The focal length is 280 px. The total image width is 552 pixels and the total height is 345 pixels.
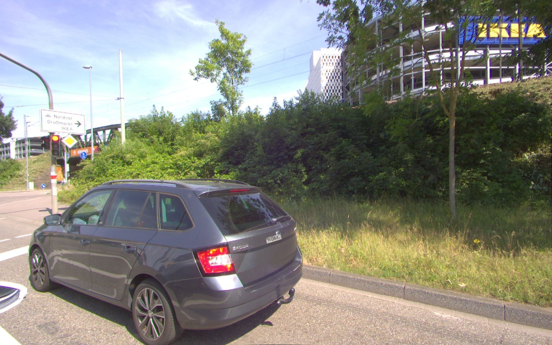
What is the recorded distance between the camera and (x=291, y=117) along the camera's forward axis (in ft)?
48.3

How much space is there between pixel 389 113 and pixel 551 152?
19.9 ft

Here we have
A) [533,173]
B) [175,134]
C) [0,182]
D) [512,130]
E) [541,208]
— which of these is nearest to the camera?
[541,208]

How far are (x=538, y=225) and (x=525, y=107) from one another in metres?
7.62

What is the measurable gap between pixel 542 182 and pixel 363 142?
5986 mm

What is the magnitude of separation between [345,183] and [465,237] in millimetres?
4853

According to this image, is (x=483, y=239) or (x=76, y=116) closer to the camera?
(x=483, y=239)

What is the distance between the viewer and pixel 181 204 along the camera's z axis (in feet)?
8.25

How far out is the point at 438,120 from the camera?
38.5ft

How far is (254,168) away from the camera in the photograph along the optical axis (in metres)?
13.0

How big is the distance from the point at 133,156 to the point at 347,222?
1425 centimetres

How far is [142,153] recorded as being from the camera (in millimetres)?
17405

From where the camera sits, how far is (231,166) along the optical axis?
12677 mm

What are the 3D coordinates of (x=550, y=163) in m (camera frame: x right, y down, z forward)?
(10.09, -0.51, 10.38)

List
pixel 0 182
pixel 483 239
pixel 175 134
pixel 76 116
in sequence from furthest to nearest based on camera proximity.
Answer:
pixel 0 182
pixel 175 134
pixel 76 116
pixel 483 239

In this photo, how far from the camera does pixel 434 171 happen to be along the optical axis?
10021 millimetres

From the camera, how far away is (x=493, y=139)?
988 cm

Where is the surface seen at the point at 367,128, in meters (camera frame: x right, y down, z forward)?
(4.45, -2.33, 13.79)

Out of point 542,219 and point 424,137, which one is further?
point 424,137

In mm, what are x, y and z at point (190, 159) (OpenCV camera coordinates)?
(-4486, -945, 14794)

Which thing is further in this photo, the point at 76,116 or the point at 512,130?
the point at 76,116

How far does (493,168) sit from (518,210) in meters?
2.02

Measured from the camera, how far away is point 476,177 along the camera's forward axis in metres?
9.67
